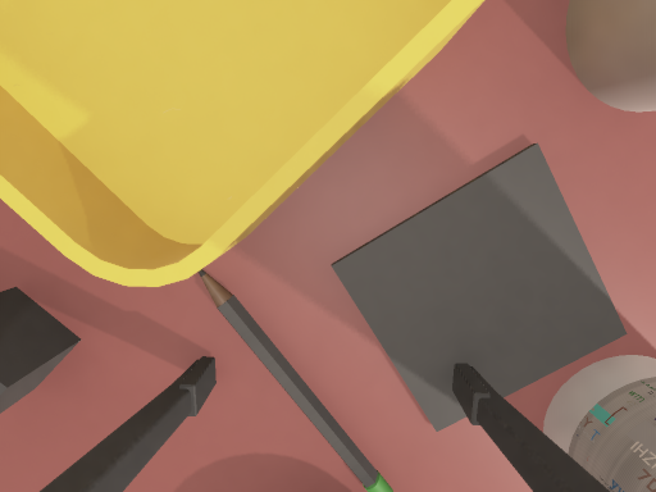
How far is point (610, 470) from where the picture was taken? Tell me briefly. -> 4.3 inches from the camera.
Looking at this photo, what's the depth of the pencil @ (294, 385)? Tell me briefly. -> Close to 5.1 inches.
distance camera point (654, 237)
Tell me briefly. -> Around 5.0 inches.
Let me know the depth of the tile @ (483, 287). Tell me briefly. -> Maybe 5.0 inches.
